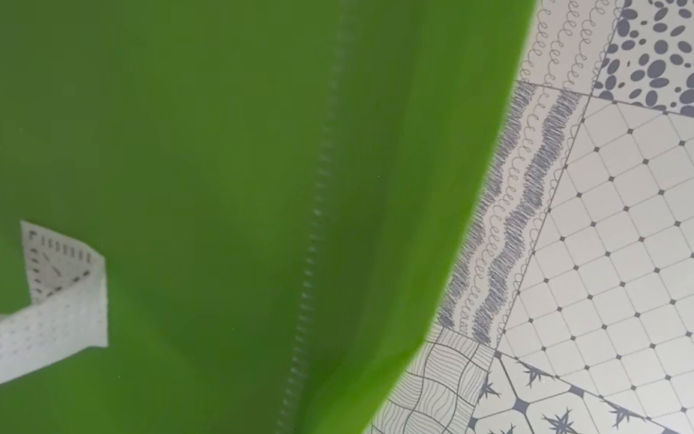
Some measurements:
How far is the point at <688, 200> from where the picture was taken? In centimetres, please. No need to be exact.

Looks like 68 centimetres.

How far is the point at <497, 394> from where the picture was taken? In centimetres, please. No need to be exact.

Looks like 78 centimetres.

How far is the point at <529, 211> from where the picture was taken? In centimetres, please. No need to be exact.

Looks like 75 centimetres.

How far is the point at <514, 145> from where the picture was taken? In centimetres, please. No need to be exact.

Looks like 76 centimetres.

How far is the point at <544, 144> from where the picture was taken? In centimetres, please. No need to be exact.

Looks like 74 centimetres.

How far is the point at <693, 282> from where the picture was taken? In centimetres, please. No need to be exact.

Looks like 68 centimetres.

